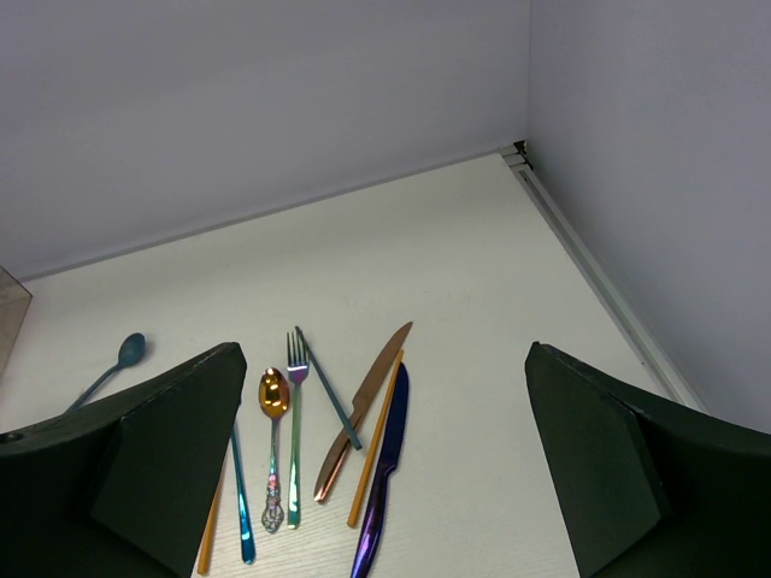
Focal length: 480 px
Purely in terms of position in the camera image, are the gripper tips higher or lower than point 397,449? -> higher
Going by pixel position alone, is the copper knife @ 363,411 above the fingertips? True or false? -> false
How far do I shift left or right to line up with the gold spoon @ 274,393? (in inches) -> 4.5in left
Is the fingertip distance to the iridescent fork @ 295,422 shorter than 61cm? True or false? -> true
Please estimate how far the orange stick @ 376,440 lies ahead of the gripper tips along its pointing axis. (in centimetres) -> about 10.6cm
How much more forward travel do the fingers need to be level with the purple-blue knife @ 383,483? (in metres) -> about 0.064m
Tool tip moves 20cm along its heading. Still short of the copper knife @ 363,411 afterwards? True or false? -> false
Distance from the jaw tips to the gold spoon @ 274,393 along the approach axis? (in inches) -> about 6.3in
